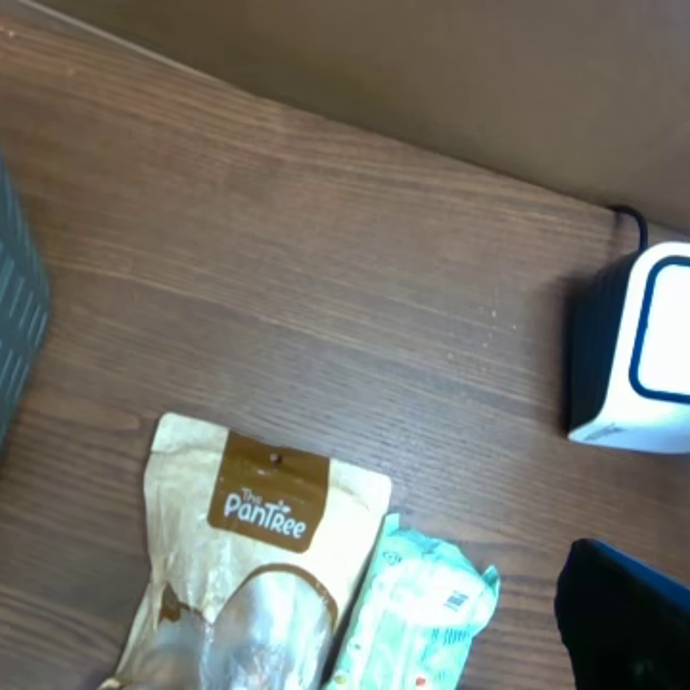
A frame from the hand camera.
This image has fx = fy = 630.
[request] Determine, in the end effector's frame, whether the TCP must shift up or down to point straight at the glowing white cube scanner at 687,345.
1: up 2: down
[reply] 2: down
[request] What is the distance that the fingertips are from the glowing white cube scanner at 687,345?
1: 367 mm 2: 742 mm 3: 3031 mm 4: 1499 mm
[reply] 1: 367 mm
